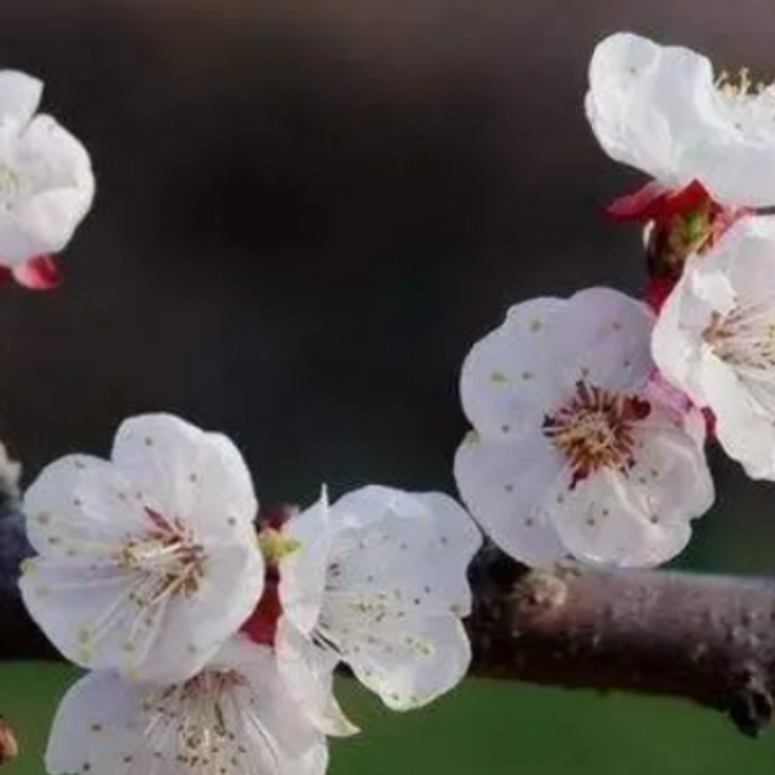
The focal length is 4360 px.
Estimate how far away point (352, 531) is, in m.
0.401
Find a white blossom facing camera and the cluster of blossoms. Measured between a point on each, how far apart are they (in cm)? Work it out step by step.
White blossom facing camera: at (578, 436), depth ≈ 39.9 cm
Cluster of blossoms: at (710, 309), depth ≈ 38.8 cm
Difference across the image ≈ 1.6 cm
Depth difference = 39.9 − 38.8 = 1.1 cm
Total distance = √(difference across the image² + depth difference²) = √(1.6² + 1.1²) = 1.9 cm
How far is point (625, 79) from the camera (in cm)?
40.0
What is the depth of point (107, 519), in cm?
40.1
